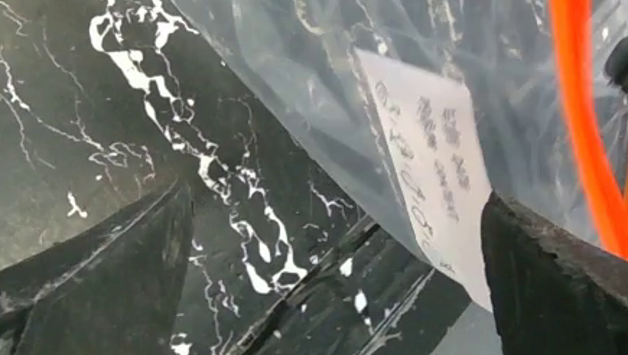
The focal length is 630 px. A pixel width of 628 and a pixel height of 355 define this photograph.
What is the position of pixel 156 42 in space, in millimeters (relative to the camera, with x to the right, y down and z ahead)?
(-94, -81, 373)

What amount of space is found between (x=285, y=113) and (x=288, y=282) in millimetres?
115

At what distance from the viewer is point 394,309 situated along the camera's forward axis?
0.498 meters

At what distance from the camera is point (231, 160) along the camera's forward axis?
1.331 ft

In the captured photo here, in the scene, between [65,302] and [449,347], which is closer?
[65,302]

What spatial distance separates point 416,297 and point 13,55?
1.122 feet

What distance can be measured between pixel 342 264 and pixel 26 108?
241mm

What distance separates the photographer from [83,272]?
0.305 feet

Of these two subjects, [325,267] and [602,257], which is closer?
[602,257]

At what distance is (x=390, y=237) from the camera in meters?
0.497

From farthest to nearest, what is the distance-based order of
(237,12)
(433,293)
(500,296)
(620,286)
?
(433,293) > (237,12) > (500,296) > (620,286)

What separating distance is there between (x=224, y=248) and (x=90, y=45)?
148mm

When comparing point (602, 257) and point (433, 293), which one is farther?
point (433, 293)

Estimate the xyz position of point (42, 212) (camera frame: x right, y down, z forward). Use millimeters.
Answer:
(-142, 18, 336)

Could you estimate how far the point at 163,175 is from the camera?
378 millimetres

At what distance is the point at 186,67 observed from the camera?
1.262 ft

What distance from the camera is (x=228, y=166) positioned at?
40.5 centimetres

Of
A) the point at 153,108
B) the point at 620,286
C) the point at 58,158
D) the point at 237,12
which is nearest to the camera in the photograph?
the point at 620,286

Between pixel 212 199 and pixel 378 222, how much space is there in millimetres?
144

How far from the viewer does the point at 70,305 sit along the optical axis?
8.7 cm

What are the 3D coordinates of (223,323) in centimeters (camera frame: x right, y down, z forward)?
(-5.7, 9.1, 40.4)

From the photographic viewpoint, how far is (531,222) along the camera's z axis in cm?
11.1

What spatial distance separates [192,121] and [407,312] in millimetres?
235
